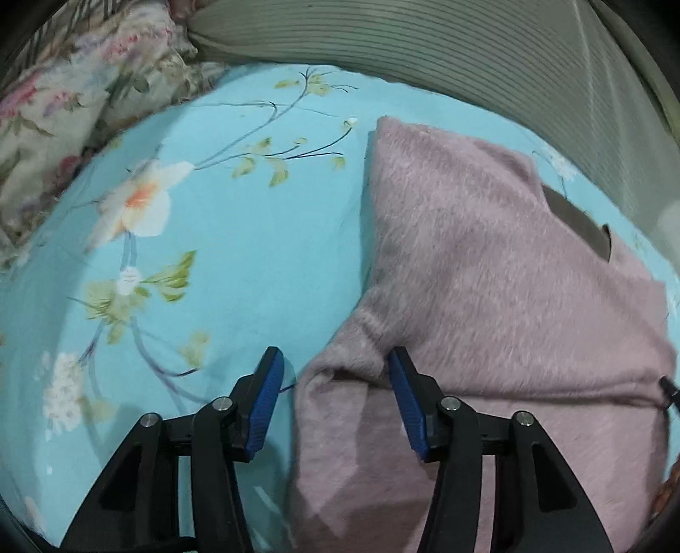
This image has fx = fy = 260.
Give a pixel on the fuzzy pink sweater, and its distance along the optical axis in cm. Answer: (489, 272), 13 cm
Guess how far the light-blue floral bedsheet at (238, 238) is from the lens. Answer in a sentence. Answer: Measured from the camera, the light-blue floral bedsheet at (238, 238) is 16 cm away.
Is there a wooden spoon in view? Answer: no
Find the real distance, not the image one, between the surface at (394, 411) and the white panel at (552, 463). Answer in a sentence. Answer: I don't see a white panel.
